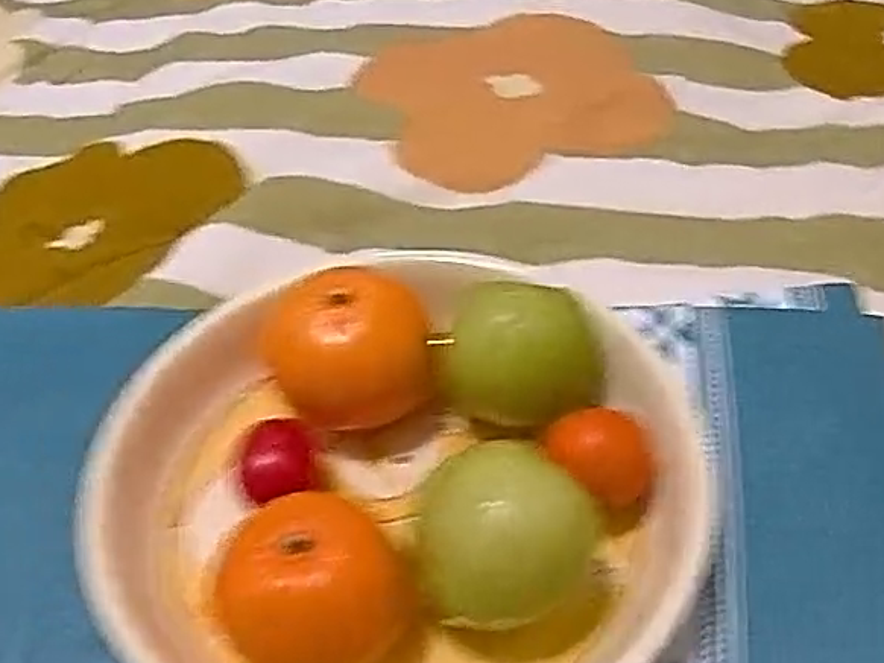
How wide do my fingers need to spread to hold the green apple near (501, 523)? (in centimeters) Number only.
5.2
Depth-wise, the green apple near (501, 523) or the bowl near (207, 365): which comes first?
green apple
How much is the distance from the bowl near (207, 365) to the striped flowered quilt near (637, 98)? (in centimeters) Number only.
59.7
